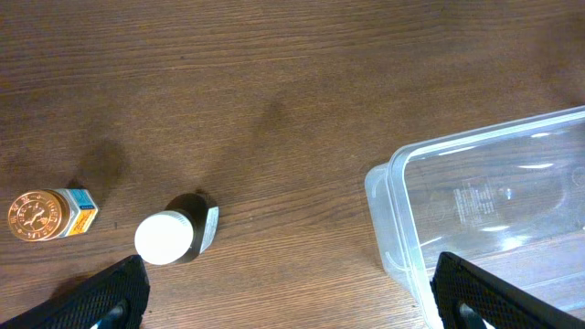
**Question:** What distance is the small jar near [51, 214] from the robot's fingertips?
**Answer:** 22.3cm

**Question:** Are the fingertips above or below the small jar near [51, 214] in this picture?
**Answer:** below

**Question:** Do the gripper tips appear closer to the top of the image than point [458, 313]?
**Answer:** yes

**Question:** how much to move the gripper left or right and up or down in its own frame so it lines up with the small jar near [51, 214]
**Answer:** left: 18.3cm and down: 5.9cm

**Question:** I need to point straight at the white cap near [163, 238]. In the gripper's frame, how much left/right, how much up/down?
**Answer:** left: 7.5cm and down: 4.2cm

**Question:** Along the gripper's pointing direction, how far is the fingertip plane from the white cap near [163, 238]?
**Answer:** 6.5cm

